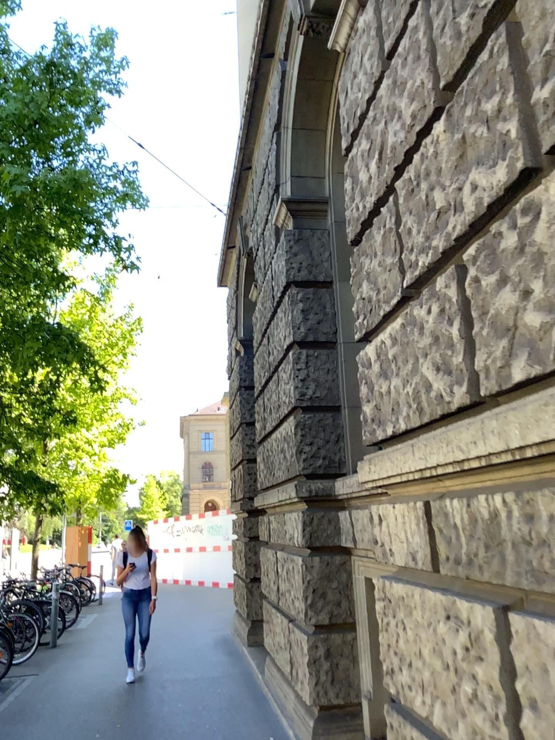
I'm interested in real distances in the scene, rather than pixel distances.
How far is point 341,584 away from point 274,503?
806mm

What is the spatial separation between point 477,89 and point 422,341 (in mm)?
820

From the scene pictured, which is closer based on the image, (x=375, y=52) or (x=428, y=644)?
(x=428, y=644)

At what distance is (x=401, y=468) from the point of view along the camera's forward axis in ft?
7.70

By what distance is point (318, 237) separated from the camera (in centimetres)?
500

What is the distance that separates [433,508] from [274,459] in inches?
111

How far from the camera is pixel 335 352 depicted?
477 centimetres

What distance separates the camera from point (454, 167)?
1.93 meters

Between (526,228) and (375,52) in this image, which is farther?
(375,52)

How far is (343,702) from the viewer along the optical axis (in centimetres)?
424

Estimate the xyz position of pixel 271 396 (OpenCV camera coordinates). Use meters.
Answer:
(-0.06, 0.23, 4.95)

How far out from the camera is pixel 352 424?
450cm

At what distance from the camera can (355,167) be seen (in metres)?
2.97

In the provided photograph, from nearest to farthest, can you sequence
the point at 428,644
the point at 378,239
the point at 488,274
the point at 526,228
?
1. the point at 526,228
2. the point at 488,274
3. the point at 428,644
4. the point at 378,239

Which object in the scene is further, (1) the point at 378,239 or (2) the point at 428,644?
(1) the point at 378,239

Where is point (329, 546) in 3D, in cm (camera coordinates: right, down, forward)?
(36, 126, 436)

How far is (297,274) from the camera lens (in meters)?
4.88

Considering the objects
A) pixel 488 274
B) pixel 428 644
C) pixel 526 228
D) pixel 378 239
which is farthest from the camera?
pixel 378 239

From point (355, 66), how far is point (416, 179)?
3.54 ft

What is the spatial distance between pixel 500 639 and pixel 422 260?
4.03 ft

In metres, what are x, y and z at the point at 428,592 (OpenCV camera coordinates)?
(0.51, 0.77, 2.12)

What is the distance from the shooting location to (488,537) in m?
1.74

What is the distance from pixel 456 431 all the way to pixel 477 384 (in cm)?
18
